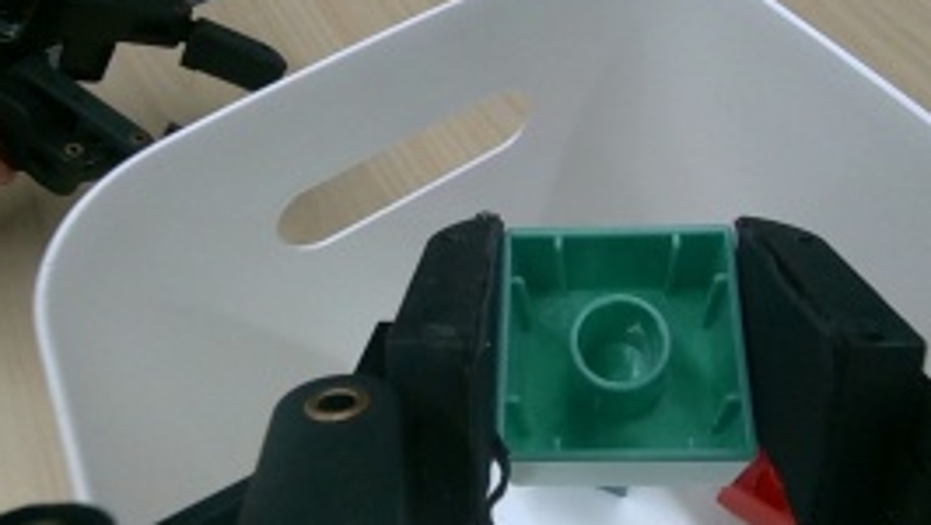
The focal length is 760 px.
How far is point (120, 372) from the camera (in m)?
0.167
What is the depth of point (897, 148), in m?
0.179
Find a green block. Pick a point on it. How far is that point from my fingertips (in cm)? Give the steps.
Where the fingertips would meet: pixel (612, 271), depth ≈ 11.2 cm
Green block: pixel (621, 393), depth ≈ 9.3 cm
Ahead = object depth - fingertip depth = 9.3 - 11.2 = -1.9 cm
Right of the fingertips ≈ 0.0 cm
Down from the fingertips ≈ 1.4 cm
Distance = sqrt(ahead^2 + right^2 + down^2) = sqrt((-1.9)^2 + 0.0^2 + 1.4^2) = 2.4 cm
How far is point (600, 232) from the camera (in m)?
0.106
